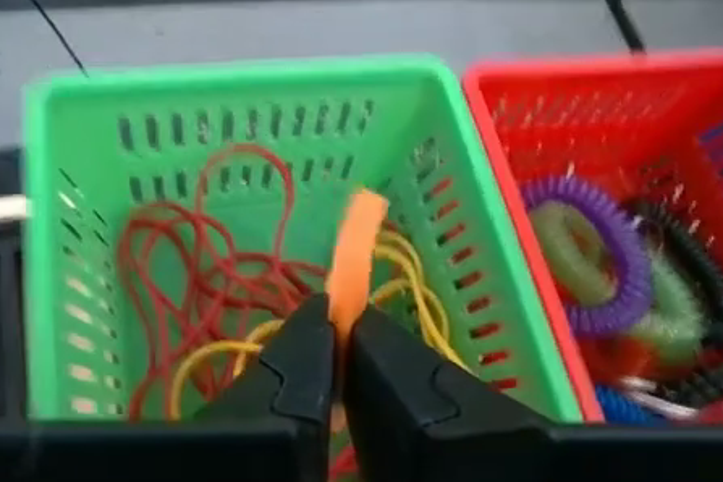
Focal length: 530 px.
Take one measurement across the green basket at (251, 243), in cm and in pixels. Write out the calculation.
Actual size: about 11.6 cm
Edges: (25, 238), (515, 238)
Size in pixels = 515 - 25 = 490 px
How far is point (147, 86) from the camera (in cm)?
13.0
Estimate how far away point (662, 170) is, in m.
0.203
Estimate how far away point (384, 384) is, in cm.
7.0
